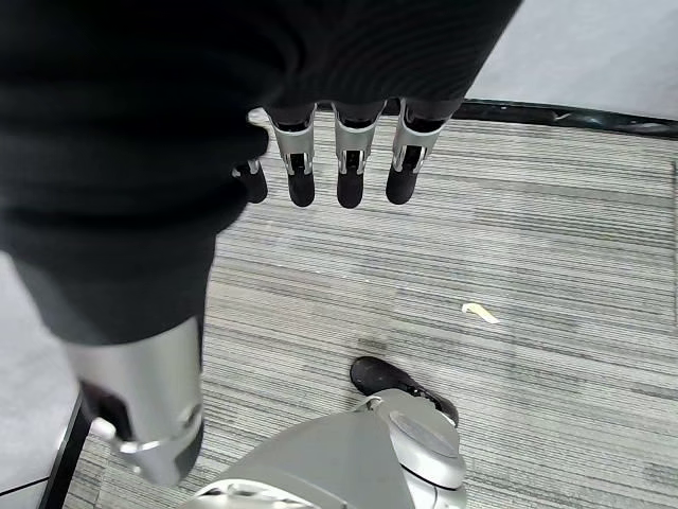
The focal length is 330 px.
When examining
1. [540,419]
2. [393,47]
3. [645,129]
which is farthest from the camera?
[645,129]

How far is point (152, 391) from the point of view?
0.066m

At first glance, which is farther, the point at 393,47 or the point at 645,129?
the point at 645,129

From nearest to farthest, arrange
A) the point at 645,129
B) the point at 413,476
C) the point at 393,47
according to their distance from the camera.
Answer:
1. the point at 393,47
2. the point at 413,476
3. the point at 645,129

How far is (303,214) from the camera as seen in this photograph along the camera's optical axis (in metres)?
0.711

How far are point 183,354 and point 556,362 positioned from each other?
662 mm

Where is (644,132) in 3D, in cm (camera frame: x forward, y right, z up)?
(61.4, 60.2, 25.9)

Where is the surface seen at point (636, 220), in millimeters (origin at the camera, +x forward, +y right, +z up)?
(593, 562, 90)

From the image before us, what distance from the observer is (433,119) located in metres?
0.118

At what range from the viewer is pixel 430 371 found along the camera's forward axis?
1.940 feet

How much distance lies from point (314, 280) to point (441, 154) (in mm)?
369

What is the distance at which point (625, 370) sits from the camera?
540mm

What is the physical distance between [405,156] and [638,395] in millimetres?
651

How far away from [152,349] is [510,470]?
65.4 cm

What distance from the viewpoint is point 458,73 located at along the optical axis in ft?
0.276

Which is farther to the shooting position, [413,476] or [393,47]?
[413,476]

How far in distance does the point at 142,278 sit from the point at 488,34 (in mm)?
85

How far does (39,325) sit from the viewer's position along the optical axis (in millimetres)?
540

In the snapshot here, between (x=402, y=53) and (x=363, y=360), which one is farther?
(x=363, y=360)

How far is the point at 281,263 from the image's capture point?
2.272 feet

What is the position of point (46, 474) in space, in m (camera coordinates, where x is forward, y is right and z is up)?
(0.590, -0.495, -0.365)

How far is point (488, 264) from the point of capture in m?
0.618
